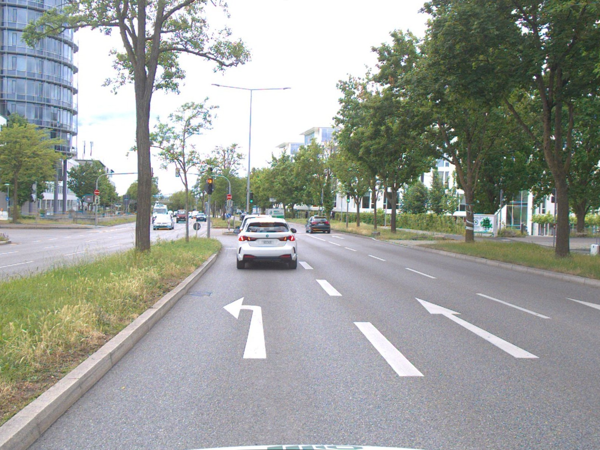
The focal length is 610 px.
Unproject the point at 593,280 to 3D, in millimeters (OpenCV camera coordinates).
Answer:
(6667, 1193, 13950)

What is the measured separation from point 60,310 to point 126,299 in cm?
221

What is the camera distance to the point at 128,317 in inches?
317

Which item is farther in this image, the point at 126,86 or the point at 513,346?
the point at 126,86

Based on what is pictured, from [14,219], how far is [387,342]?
6030cm

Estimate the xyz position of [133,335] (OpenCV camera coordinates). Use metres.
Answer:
(-1.95, 1.23, 7.04)

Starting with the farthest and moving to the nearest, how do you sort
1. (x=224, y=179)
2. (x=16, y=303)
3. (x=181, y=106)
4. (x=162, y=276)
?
1. (x=224, y=179)
2. (x=181, y=106)
3. (x=162, y=276)
4. (x=16, y=303)

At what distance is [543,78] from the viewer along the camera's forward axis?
18667 millimetres

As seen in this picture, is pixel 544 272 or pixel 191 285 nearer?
pixel 191 285

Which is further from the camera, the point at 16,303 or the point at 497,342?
the point at 16,303

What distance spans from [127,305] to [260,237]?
878 cm

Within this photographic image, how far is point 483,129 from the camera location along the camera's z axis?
28549mm

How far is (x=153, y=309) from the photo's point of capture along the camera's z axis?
8885mm

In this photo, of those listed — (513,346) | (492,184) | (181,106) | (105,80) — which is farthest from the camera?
(492,184)

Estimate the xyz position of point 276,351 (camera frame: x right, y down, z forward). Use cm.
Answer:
(-27, 137, 692)

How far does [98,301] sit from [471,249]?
58.5 feet

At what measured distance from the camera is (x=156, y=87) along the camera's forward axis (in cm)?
1806

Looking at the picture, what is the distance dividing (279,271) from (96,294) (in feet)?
27.3

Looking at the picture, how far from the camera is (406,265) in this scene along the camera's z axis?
19.1 metres

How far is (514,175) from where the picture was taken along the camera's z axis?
41.3 metres

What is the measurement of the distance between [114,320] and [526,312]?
637 cm

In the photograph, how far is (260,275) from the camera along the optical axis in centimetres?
1588

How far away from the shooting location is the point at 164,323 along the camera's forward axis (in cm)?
869
